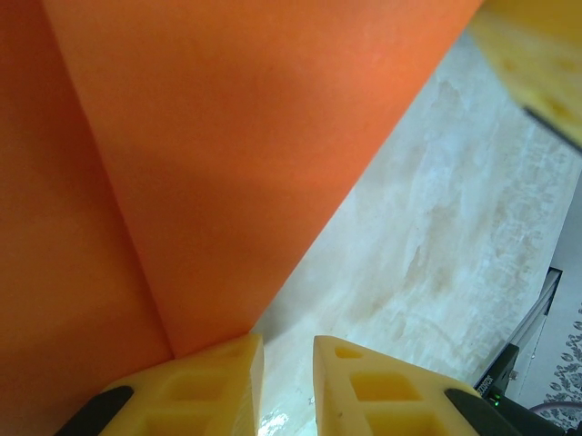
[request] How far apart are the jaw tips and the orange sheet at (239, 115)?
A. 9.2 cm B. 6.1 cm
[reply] B.
